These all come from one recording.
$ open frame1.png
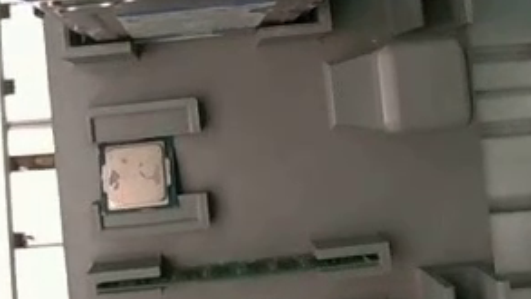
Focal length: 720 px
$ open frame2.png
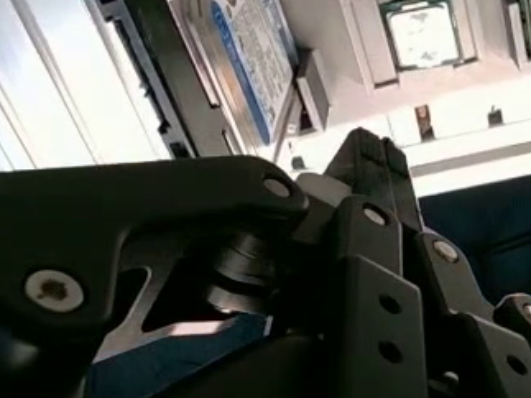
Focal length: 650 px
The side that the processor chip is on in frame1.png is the left.
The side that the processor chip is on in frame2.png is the right.
